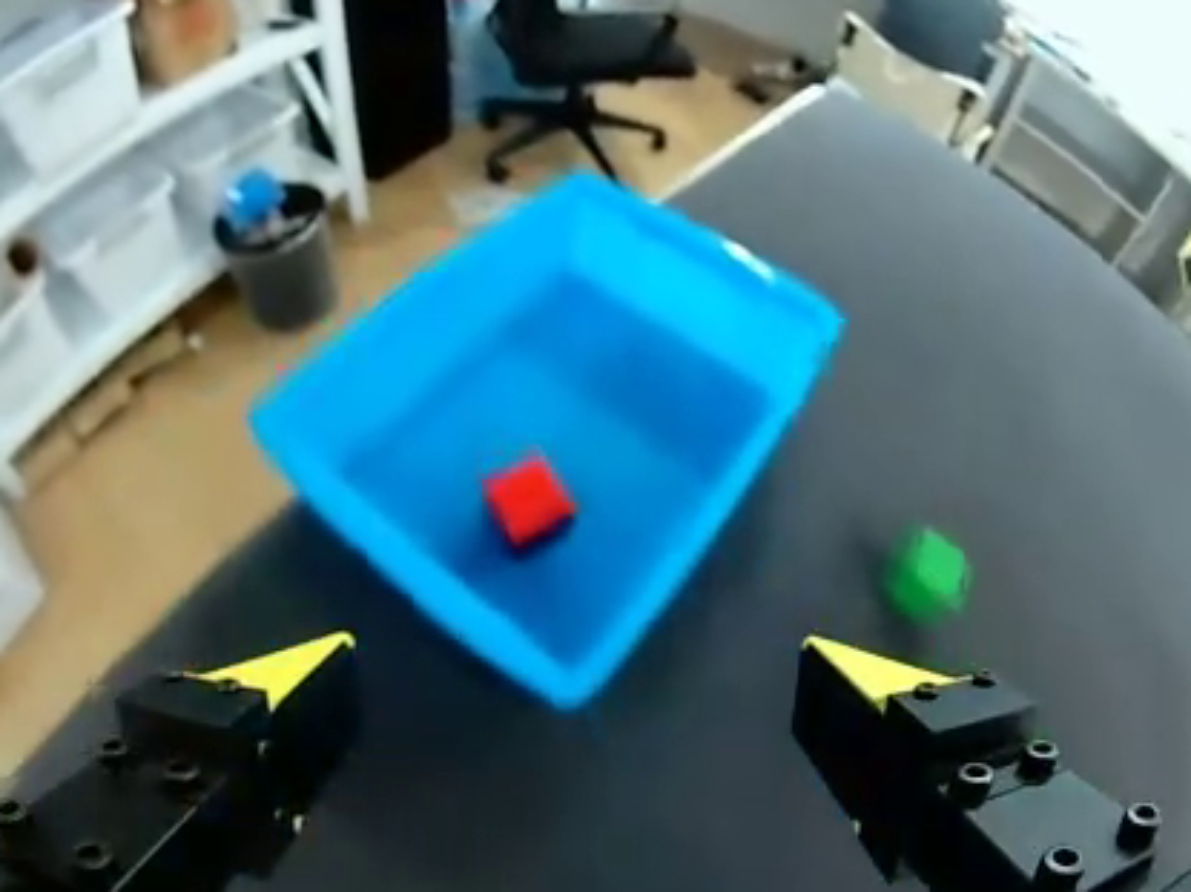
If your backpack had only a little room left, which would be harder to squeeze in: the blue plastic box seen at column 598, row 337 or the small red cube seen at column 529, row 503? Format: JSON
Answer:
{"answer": "the blue plastic box"}
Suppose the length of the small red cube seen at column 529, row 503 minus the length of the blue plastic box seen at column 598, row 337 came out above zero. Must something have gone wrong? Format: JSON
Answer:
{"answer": "yes"}
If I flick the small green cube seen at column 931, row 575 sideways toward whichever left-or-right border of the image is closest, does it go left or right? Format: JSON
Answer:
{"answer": "right"}
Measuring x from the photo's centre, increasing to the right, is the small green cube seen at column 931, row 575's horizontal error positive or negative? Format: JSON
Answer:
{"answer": "positive"}
